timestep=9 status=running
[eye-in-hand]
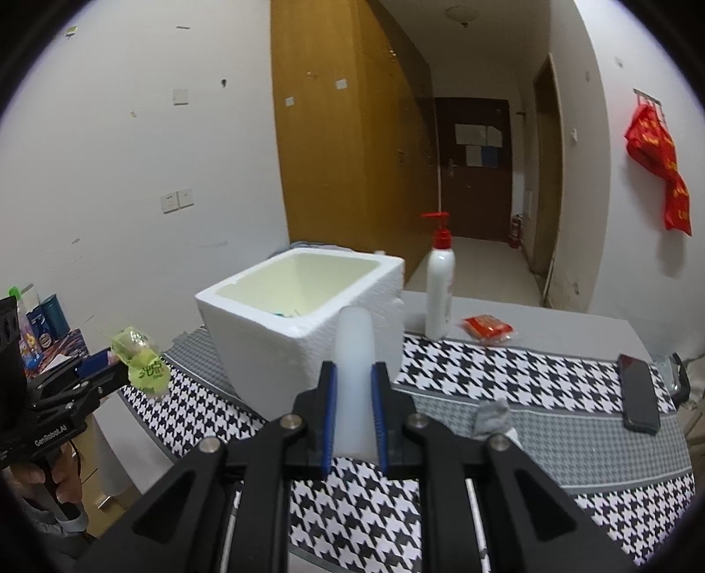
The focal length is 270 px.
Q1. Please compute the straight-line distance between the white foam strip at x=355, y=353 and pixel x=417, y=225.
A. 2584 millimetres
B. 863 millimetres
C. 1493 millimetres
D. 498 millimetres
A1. A.

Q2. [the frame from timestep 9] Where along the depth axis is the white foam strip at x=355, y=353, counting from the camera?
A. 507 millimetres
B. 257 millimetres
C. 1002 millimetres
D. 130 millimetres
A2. D.

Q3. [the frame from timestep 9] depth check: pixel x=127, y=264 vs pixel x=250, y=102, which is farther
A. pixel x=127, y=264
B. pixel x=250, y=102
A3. B.

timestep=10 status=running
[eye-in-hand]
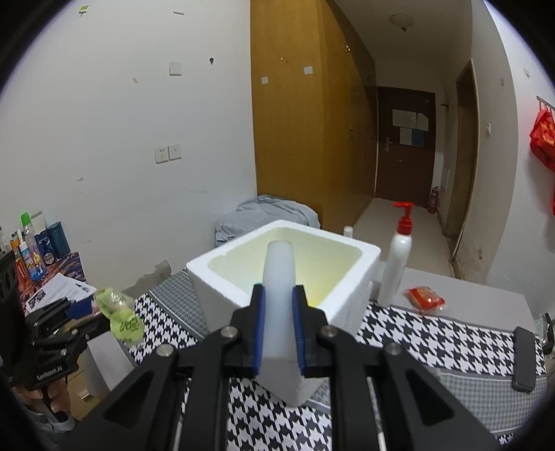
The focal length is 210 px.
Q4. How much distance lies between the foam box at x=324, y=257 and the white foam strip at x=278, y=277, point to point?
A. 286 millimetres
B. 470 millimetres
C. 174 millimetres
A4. C.

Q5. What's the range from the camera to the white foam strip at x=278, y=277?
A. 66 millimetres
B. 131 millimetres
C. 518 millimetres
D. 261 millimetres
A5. B.

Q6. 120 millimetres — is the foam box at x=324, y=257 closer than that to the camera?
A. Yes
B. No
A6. B.

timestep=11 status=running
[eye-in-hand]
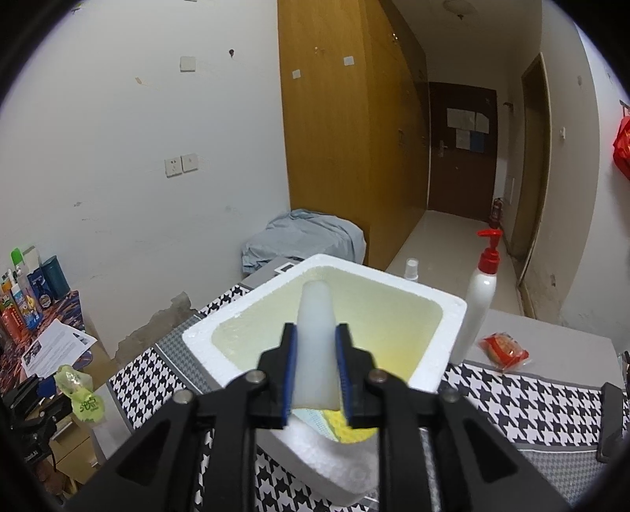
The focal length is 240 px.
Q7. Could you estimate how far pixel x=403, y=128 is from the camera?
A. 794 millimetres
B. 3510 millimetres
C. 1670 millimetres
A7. C.

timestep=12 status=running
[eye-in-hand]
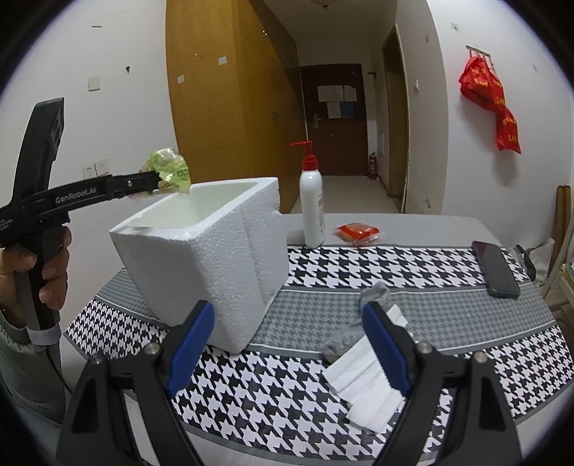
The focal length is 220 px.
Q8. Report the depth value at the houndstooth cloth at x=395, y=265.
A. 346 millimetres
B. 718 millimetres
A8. A.

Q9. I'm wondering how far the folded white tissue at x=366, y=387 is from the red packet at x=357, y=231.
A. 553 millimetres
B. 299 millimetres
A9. B.

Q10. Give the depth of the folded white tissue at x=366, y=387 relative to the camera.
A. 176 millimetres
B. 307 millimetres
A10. A.

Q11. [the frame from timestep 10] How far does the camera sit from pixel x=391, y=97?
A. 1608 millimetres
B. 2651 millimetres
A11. B.

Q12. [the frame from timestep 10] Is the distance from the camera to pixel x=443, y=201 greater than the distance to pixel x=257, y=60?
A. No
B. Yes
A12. B.

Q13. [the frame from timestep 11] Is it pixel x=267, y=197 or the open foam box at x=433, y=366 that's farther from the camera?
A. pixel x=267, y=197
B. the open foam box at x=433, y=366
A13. A.

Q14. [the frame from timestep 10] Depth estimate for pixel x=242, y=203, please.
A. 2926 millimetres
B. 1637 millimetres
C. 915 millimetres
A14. B.

